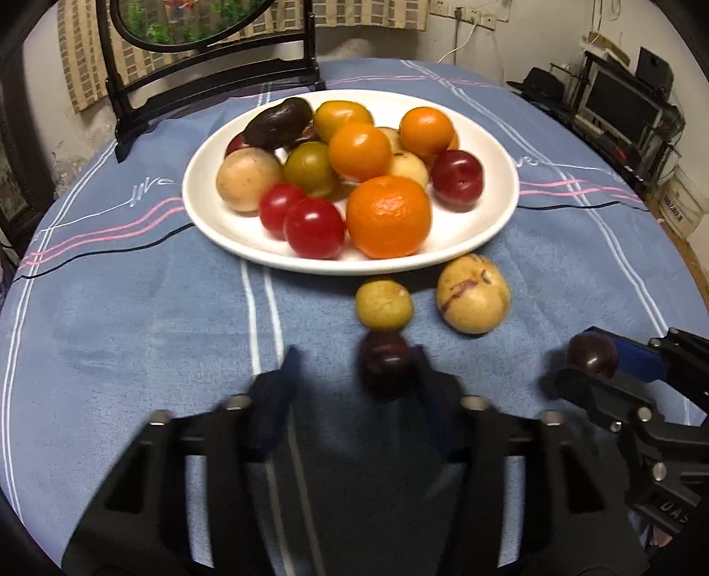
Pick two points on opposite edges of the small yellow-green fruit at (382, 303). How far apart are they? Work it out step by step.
Physical size: about 2.7 cm
Endpoints: (355, 304), (413, 303)
Apparent size = sqrt((413 - 355)^2 + (304 - 303)^2) = 58 px
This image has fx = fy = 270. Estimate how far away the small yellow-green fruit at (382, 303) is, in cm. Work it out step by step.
Depth = focal length * physical size / apparent size = 270 * 2.7 / 58 = 12.6 cm
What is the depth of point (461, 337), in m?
0.130
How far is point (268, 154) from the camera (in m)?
0.153
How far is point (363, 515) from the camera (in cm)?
8.2
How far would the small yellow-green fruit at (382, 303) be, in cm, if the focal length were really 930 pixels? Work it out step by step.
Depth = focal length * physical size / apparent size = 930 * 2.7 / 58 = 43.3 cm
